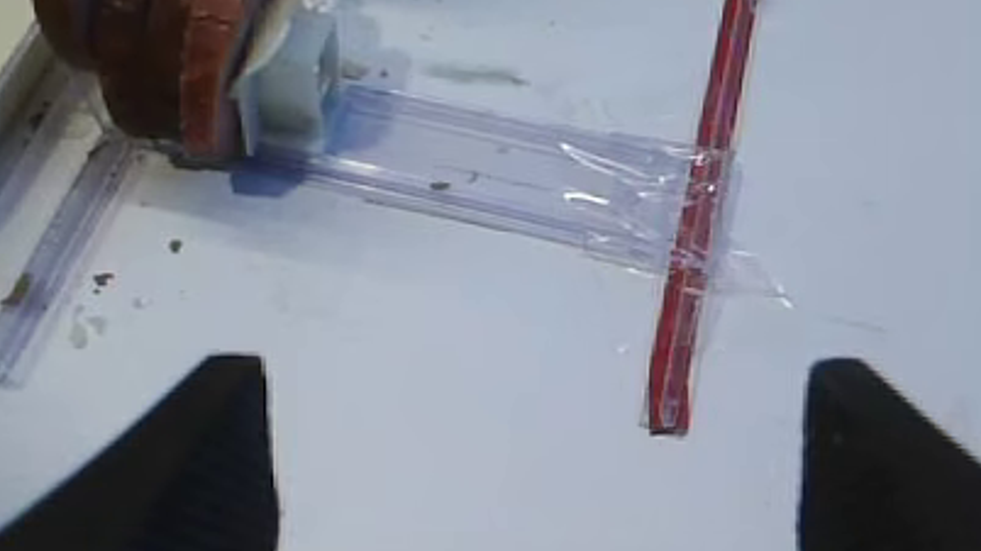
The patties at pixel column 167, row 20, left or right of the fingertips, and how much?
Left: 3.6 in
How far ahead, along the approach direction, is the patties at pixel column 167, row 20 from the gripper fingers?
Roughly 7.5 in
